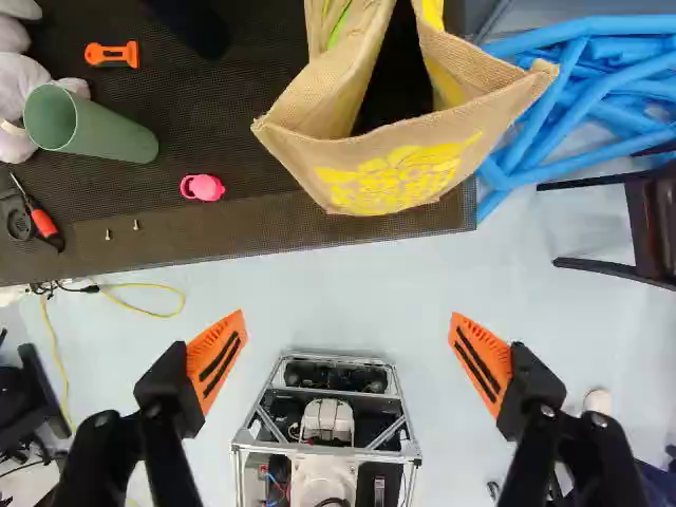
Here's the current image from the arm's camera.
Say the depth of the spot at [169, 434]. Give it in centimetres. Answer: roughly 9.5 cm
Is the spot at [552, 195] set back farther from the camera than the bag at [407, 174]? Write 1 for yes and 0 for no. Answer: 1
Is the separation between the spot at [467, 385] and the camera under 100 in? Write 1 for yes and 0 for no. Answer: 1
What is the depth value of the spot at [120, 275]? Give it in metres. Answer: roughly 1.199 m
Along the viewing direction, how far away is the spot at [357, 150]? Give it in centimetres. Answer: roughly 18.7 cm
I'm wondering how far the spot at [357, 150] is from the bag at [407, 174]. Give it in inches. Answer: roughly 3.5 in
